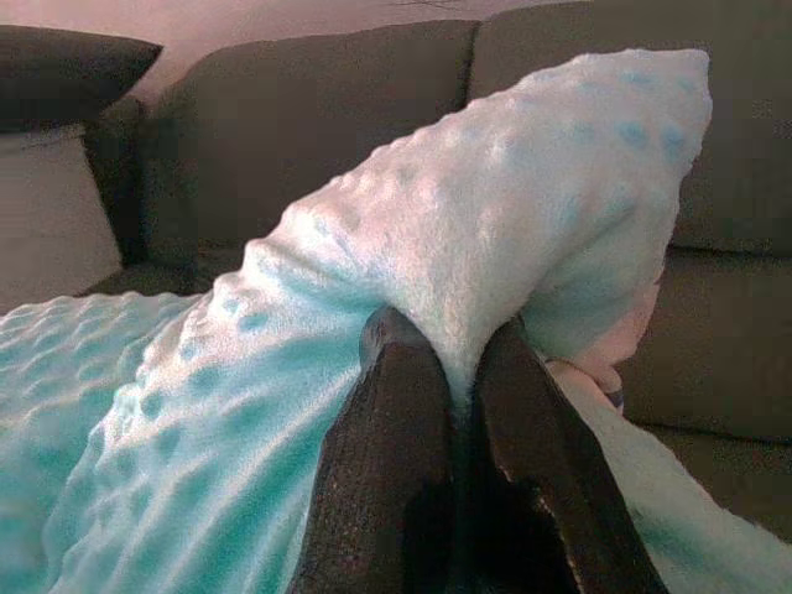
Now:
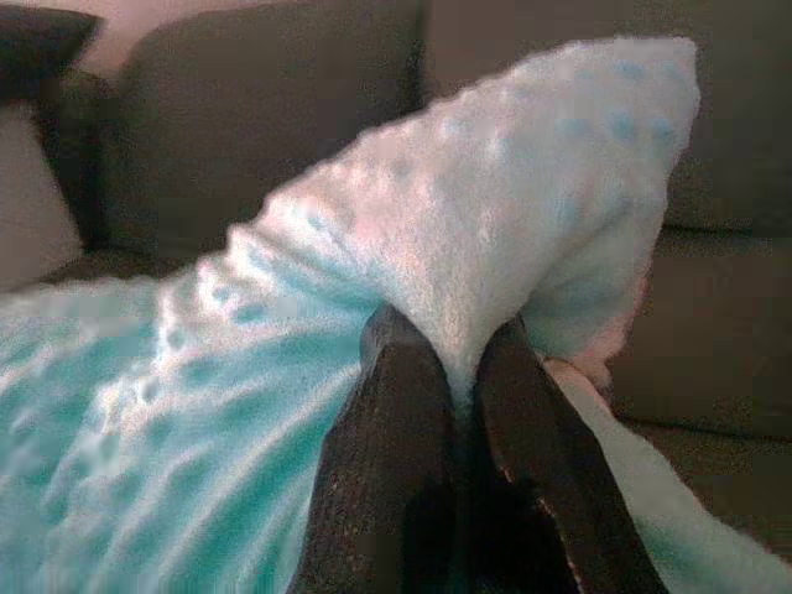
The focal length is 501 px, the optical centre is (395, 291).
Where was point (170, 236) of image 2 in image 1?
[209, 250]
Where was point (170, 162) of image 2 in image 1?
[212, 180]
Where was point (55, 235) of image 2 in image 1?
[97, 249]
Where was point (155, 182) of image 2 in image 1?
[197, 199]
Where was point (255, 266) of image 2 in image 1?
moved
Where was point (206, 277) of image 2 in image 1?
moved
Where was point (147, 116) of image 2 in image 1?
[191, 137]
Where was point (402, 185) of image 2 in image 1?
moved
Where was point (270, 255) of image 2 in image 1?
moved
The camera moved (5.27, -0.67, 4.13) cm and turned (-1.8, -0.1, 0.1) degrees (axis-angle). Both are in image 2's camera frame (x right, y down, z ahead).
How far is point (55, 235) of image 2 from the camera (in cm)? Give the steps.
Same point in image 1: (97, 249)
Lens distortion: small
Without the rotation = (97, 249) rotated by (1.8, 0.1, -0.1) degrees = (97, 234)
Parallax in x = 97 - 55 = 42 px
Pixels from centre = 97 - 395 = -298 px
Depth = (focal length * move right - pixels from centre * move ahead) / parallax = (501 * 5.27 - (-298) * 4.13) / 42 = (2640.27 - (-1230.74)) / 42 = 3871.01 / 42 = 92.2 cm
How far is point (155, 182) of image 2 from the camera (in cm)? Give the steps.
Same point in image 1: (197, 199)
Lens distortion: small
Without the rotation = (197, 199) rotated by (1.8, 0.1, -0.1) degrees = (197, 183)
Parallax in x = 197 - 155 = 42 px
Pixels from centre = 197 - 395 = -198 px
Depth = (focal length * move right - pixels from centre * move ahead) / parallax = (501 * 5.27 - (-198) * 4.13) / 42 = (2640.27 - (-817.74)) / 42 = 3458.01 / 42 = 82.3 cm
